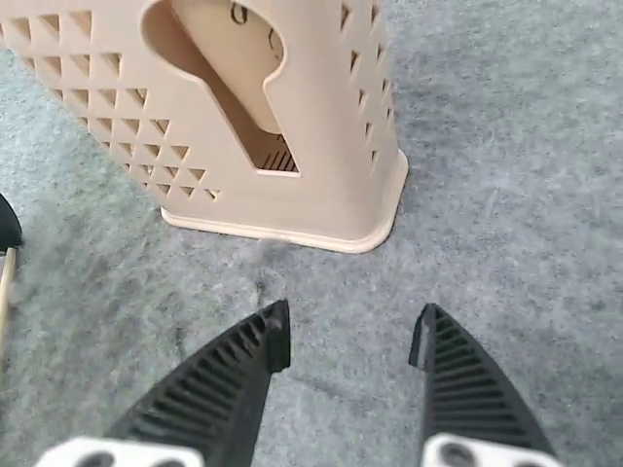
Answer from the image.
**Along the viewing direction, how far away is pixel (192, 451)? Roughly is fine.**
around 0.08 m

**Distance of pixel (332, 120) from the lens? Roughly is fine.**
around 0.16 m

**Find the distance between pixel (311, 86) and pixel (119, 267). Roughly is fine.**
around 0.17 m

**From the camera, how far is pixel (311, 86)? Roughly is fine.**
around 0.15 m

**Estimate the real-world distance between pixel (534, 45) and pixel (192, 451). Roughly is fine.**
around 0.29 m

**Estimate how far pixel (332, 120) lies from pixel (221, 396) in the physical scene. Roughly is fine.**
around 0.10 m

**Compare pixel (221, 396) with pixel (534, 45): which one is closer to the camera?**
pixel (221, 396)

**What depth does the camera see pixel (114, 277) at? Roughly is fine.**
around 0.25 m

